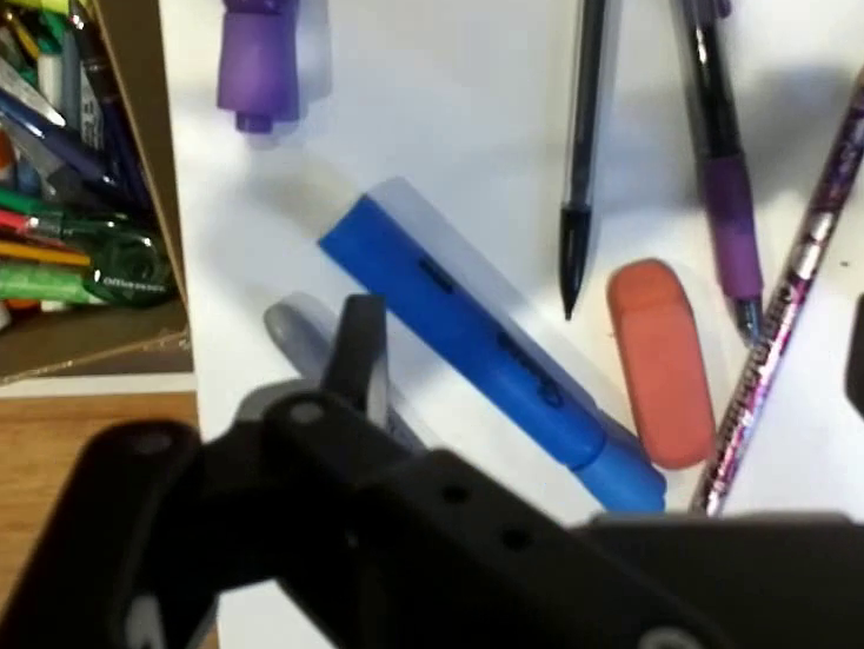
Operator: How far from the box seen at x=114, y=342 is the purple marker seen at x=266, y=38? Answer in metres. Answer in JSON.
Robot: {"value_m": 0.295}
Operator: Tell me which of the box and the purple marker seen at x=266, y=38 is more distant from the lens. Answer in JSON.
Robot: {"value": "box"}
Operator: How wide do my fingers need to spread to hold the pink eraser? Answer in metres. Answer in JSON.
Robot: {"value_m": 0.022}
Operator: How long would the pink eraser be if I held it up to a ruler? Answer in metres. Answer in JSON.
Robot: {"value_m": 0.062}
